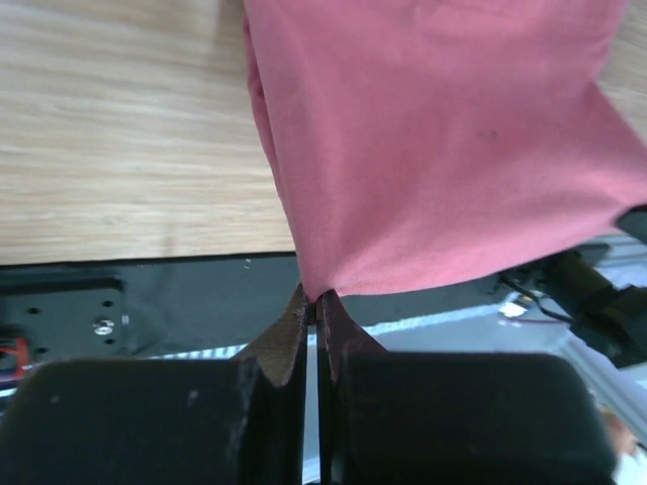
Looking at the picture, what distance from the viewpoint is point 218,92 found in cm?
20.7

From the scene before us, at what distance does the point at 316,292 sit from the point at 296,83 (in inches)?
3.91

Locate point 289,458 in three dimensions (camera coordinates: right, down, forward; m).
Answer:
(-0.006, 0.035, 0.064)

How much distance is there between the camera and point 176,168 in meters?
0.226

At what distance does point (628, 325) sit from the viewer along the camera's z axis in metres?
0.412

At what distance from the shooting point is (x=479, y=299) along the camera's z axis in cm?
50.3

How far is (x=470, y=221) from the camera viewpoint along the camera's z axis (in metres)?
0.234

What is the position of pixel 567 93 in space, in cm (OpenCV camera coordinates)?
(15.9, -9.9, 25.7)

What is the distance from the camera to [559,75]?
258 mm

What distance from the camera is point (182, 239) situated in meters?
0.260

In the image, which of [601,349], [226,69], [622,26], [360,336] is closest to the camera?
[360,336]

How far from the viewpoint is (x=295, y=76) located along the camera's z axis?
17.8 cm

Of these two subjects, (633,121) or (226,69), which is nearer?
(226,69)

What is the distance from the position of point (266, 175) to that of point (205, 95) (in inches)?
2.49

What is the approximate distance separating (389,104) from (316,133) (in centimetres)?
4.5

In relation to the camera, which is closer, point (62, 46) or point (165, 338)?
point (62, 46)

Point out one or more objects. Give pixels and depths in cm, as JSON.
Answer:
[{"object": "cloth", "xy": [435, 141], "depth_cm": 21.8}]

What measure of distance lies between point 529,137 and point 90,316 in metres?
0.305
